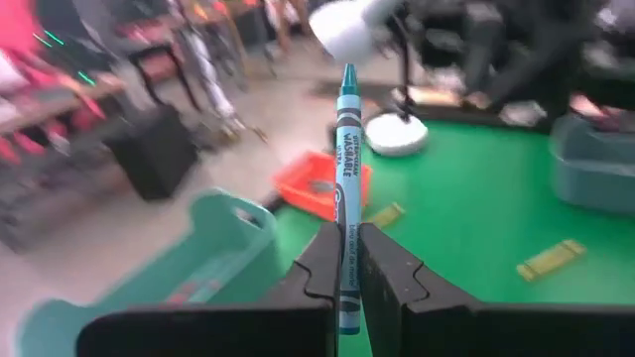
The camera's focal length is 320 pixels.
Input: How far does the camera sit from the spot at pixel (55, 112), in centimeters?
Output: Around 218.9 cm.
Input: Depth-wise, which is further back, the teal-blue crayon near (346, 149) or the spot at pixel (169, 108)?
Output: The spot at pixel (169, 108).
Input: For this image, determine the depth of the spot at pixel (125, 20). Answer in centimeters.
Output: Around 271.5 cm.
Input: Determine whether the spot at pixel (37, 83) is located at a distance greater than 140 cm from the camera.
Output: Yes.
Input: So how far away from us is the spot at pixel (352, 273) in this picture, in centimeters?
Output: Around 9.5 cm.
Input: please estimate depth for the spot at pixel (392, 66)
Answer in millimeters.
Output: Around 3704 mm.
